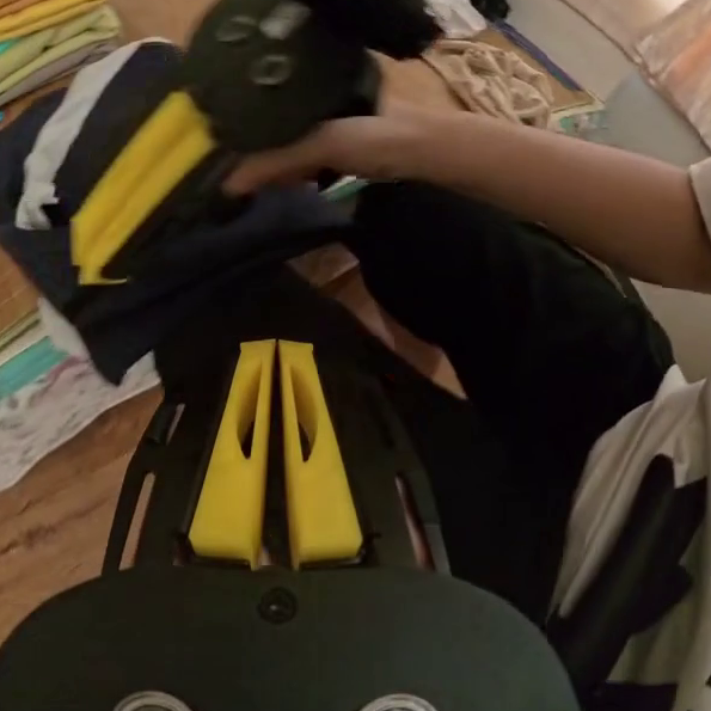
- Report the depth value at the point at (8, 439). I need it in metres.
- That's 0.259 m.
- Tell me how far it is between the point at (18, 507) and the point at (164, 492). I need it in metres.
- They're about 1.001 m apart.
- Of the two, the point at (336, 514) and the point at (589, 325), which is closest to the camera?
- That's the point at (336, 514).
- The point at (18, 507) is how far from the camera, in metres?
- Depth: 0.522 m.
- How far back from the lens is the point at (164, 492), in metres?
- Close to 0.063 m.
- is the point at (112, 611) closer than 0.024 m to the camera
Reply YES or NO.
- NO
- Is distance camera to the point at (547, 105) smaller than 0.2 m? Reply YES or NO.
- NO
